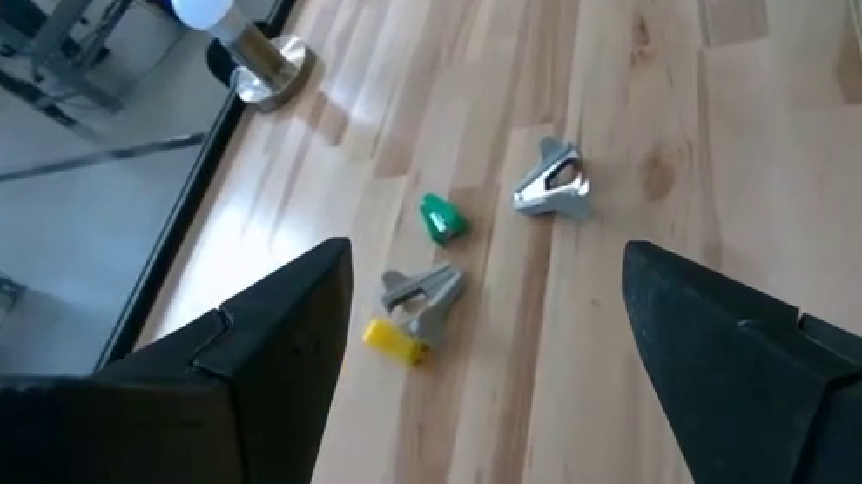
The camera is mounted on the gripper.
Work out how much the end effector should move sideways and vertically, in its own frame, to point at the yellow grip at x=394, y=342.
Left 3.6 cm; down 16.7 cm
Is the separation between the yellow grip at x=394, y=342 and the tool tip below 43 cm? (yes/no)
Yes
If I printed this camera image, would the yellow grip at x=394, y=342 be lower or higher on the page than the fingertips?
Lower
